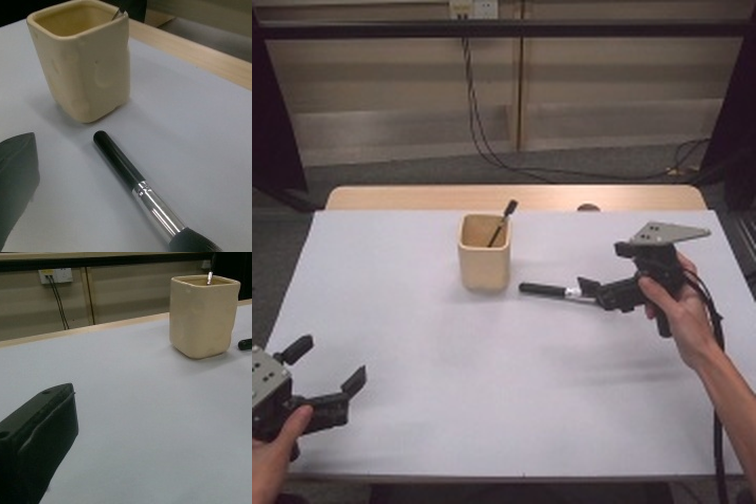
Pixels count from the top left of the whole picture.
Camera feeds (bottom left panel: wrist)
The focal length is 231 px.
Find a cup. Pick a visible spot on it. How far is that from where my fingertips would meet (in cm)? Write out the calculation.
Where the fingertips would meet: at (179, 392), depth ≈ 11.4 cm
Cup: at (205, 315), depth ≈ 31.1 cm
Ahead = object depth − fingertip depth = 31.1 − 11.4 = 19.7 cm
Right of the fingertips ≈ 5.2 cm
Down from the fingertips ≈ -9.0 cm
Distance = √(ahead² + right² + down²) = √(19.7² + 5.2² + (-9.0)²) = 22.3 cm
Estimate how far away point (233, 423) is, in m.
0.24
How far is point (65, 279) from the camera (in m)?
1.30
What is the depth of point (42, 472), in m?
0.07
